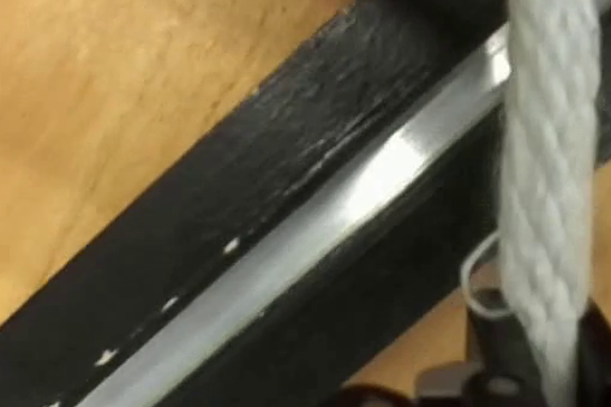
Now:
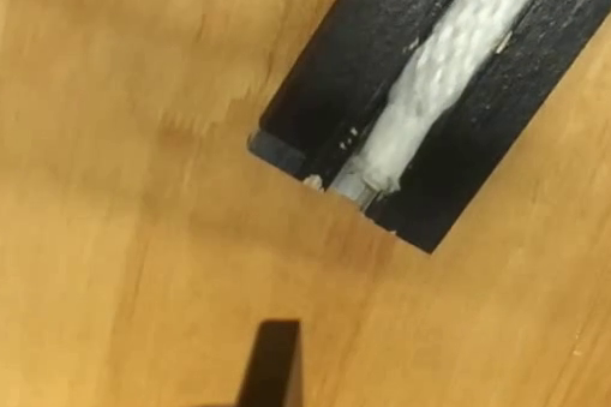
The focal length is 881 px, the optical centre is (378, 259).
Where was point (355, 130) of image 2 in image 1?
out of view
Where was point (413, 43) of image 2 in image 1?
[55, 406]
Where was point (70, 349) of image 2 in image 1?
out of view
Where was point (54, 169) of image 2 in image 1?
out of view
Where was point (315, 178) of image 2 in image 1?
out of view
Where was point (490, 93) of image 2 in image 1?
out of view
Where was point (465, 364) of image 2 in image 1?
out of view
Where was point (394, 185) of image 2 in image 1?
out of view
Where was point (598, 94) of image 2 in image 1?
out of view
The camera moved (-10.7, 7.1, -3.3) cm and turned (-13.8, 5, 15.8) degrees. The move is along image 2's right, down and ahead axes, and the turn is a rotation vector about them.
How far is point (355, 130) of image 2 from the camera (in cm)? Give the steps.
Match in image 1: out of view, so can't triangulate
Depth ≈ 26.3 cm
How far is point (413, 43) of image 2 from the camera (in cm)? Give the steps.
Match in image 1: (55, 406)
Lens distortion: small
Corrected for the turn = (55, 406) rotated by (13.8, -5, -15.8) degrees = (-2, 290)
Shift in x = -2 − 413 = -415 px
Pixels from centre = -2 − 378 = -380 px
Depth = (focal length × move right − pixels from centre × move ahead) / shift = (881 × (-10.7) − (-380) × (-3.3)) / (-415) = (-9426.7 − 1254) / (-415) = -10680.7 / (-415) = 25.7 cm
